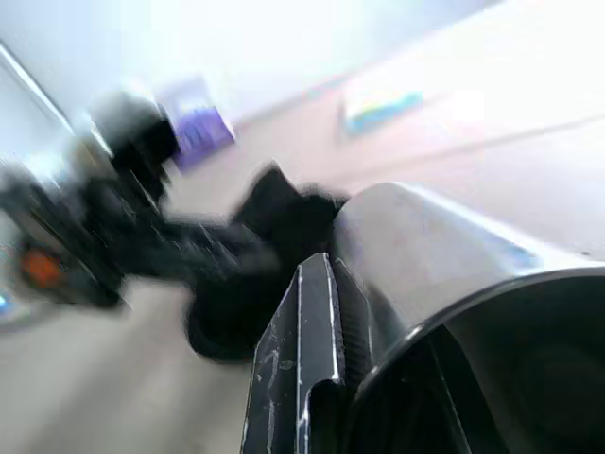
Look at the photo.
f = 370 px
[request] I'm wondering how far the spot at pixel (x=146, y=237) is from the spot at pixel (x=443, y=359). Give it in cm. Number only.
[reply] 14.5
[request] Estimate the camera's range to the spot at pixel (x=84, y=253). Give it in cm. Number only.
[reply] 16.5
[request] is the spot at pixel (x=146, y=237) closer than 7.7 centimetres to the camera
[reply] No
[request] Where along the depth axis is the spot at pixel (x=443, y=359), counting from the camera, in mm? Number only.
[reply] 64
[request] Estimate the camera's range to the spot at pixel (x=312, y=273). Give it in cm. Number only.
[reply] 7.6
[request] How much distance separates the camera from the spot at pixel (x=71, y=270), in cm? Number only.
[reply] 16.4
